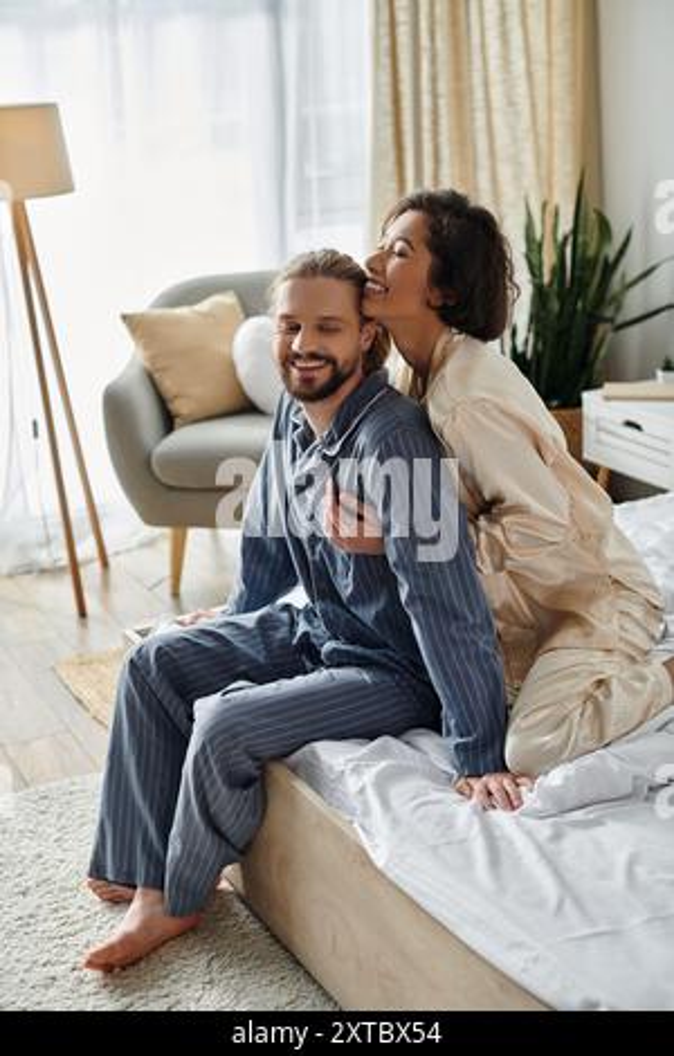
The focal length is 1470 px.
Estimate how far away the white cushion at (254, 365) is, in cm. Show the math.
Endpoints: (251, 316), (266, 415)
Physical size ≈ 27.1 cm
Apparent size = sqrt((266 - 251)^2 + (415 - 316)^2) = 100 px
Depth = focal length * physical size / apparent size = 1470 * 27.1 / 100 = 398.4 cm
